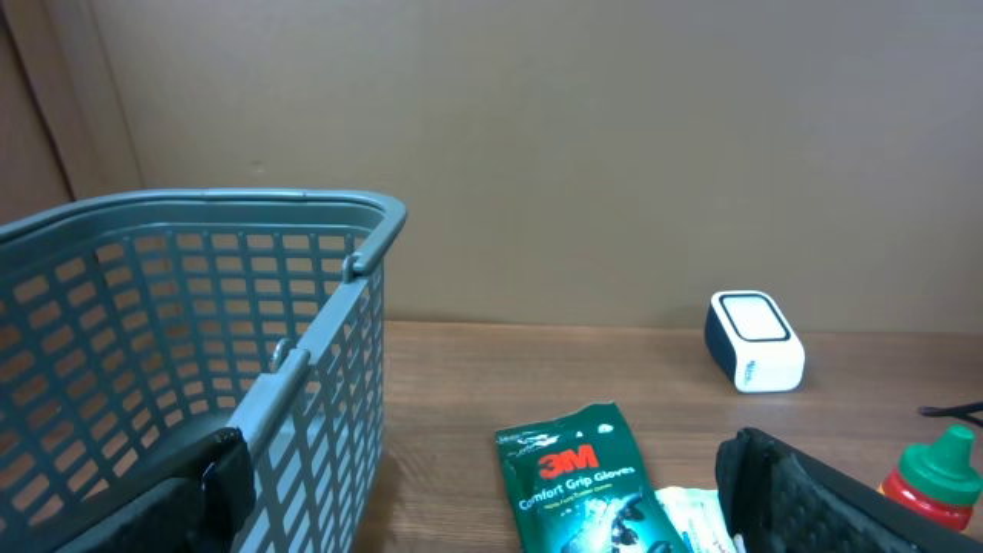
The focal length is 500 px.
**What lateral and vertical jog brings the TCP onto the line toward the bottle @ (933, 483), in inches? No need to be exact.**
11 inches right, 7 inches down

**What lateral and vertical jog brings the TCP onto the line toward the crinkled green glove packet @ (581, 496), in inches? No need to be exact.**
3 inches right, 12 inches down

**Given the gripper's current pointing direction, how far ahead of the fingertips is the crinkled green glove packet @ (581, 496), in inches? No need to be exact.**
roughly 10 inches

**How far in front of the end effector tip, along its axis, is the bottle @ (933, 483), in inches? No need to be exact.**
roughly 6 inches

